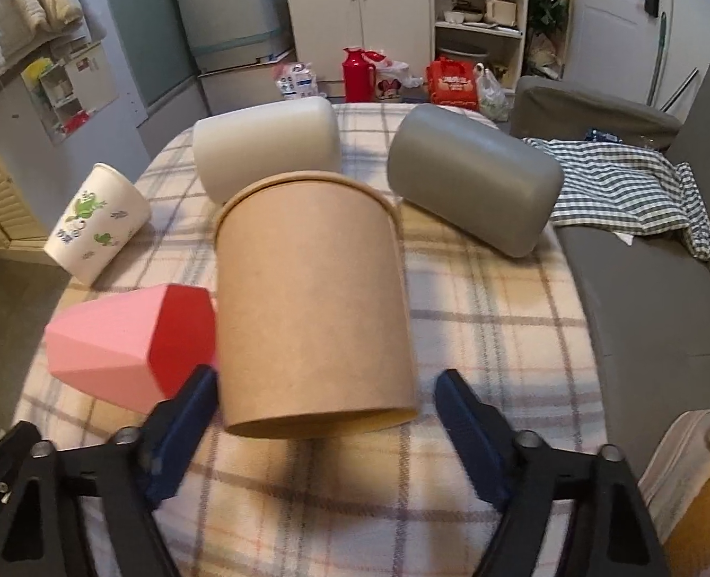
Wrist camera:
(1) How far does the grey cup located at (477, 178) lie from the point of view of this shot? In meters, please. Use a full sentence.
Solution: From the lens, the grey cup located at (477, 178) is about 0.171 m away.
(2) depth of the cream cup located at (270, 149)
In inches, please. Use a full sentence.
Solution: The distance from the camera to the cream cup located at (270, 149) is 8.1 in.
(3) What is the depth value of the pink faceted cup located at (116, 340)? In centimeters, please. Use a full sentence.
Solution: The pink faceted cup located at (116, 340) appears at a camera distance of 10.7 cm.
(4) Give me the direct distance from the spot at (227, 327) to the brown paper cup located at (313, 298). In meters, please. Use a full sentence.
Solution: The 3D distance between the spot at (227, 327) and the brown paper cup located at (313, 298) comes to 0.032 m.
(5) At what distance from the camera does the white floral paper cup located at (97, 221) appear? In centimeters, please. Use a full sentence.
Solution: Looking through the camera, the white floral paper cup located at (97, 221) is about 18.0 cm away.
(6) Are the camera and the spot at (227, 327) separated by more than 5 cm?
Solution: yes
